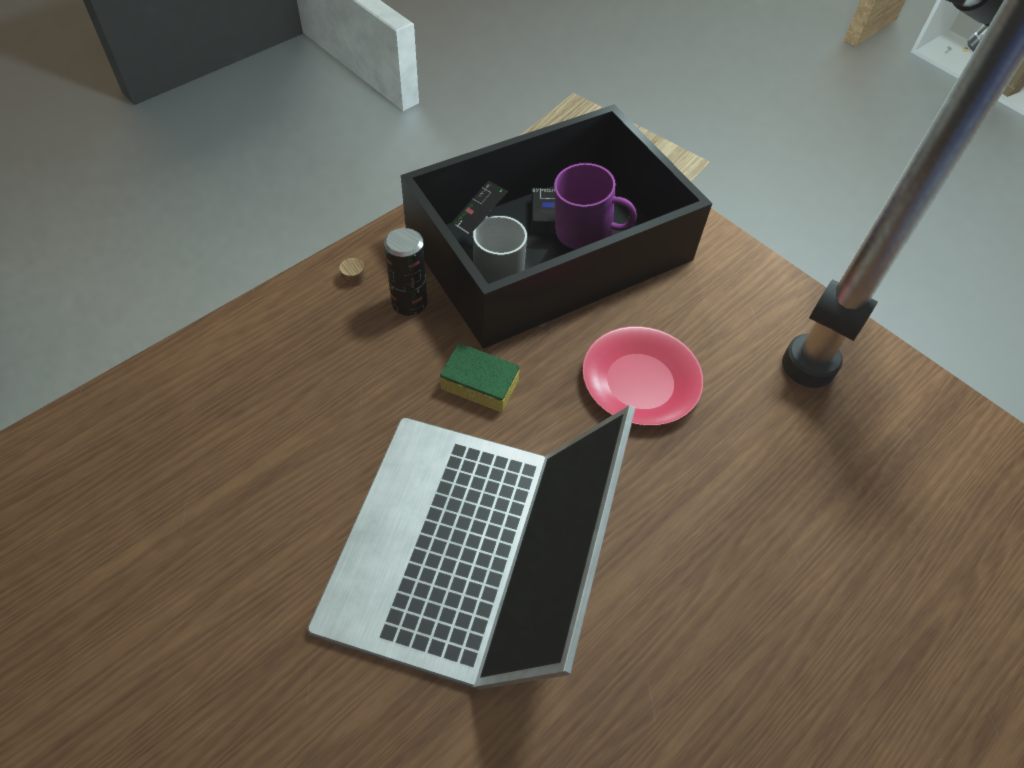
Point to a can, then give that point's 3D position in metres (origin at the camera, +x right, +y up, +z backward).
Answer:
(406, 271), at (-0.145, 0.154, -1.068)

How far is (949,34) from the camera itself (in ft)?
9.057

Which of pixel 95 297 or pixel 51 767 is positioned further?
pixel 95 297

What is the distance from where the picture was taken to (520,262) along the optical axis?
1.151 metres

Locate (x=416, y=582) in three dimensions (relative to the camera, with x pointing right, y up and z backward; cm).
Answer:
(-11.2, -23.3, -91.3)

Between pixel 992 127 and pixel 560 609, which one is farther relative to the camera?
pixel 992 127

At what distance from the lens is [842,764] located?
83.2cm

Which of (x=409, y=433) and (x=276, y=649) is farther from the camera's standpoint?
(x=409, y=433)

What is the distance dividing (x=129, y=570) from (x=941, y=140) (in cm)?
103.2

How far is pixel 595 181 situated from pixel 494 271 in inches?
8.42

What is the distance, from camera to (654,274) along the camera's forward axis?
1212 millimetres

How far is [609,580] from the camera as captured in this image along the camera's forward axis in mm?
936

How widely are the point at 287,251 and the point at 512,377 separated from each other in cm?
121.5

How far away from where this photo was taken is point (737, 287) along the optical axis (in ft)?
3.979

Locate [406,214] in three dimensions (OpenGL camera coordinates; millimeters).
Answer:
(-163, 261, -1202)

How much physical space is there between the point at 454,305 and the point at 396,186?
3.828ft

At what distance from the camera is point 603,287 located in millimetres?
1164

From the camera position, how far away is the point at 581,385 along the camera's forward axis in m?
1.095
